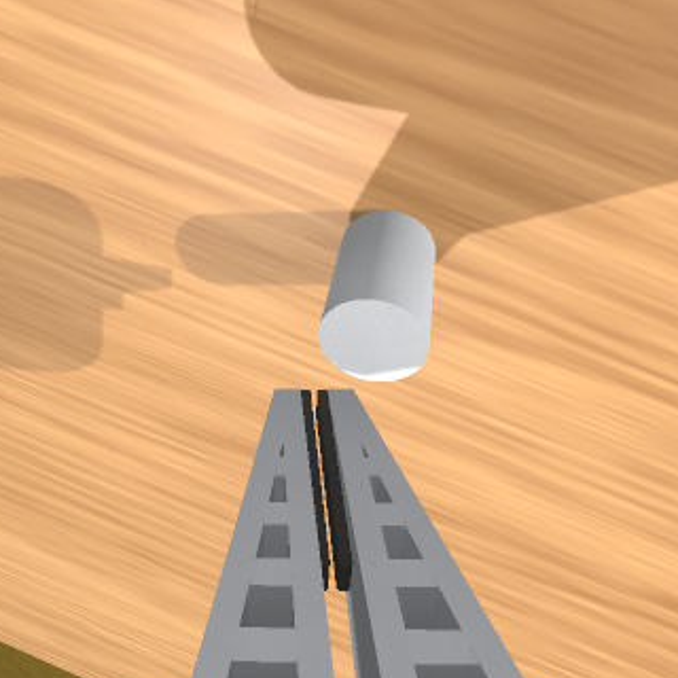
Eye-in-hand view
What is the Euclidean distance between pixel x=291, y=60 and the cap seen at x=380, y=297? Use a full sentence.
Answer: A string stretched from pixel x=291, y=60 to the cap seen at x=380, y=297 would measure 2 in.
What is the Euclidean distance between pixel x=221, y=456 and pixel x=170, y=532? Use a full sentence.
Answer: A string stretched from pixel x=221, y=456 to pixel x=170, y=532 would measure 2 in.
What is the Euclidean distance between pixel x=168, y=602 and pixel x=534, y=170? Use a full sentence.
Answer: A string stretched from pixel x=168, y=602 to pixel x=534, y=170 would measure 8 in.
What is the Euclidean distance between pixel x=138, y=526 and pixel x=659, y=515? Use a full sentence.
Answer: A string stretched from pixel x=138, y=526 to pixel x=659, y=515 would measure 6 in.
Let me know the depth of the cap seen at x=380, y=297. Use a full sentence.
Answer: Relative to the camera, the cap seen at x=380, y=297 sits at a depth of 4 in.
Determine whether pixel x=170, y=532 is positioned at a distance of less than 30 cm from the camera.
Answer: yep
